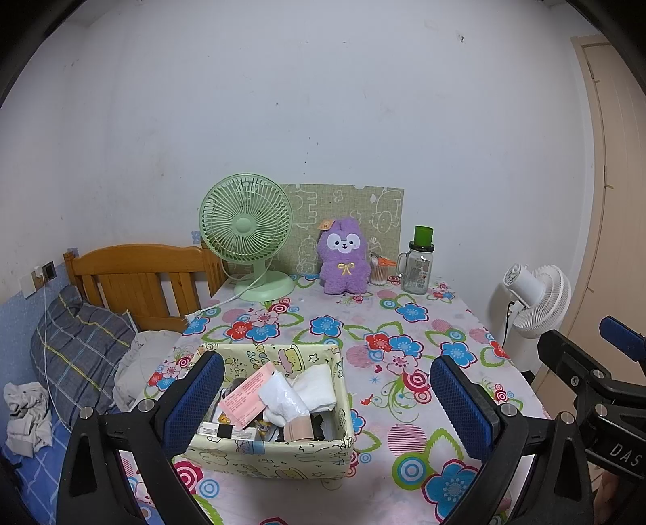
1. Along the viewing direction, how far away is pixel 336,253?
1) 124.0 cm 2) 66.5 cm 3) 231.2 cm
2
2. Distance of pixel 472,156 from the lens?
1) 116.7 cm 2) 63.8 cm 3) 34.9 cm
2
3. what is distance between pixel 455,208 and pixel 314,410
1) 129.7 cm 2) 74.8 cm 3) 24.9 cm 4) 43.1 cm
2
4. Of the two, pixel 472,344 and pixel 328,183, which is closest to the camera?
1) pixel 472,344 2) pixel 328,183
1
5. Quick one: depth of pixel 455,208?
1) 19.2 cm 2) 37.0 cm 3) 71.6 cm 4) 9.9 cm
3
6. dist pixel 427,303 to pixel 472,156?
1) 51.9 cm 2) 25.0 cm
1
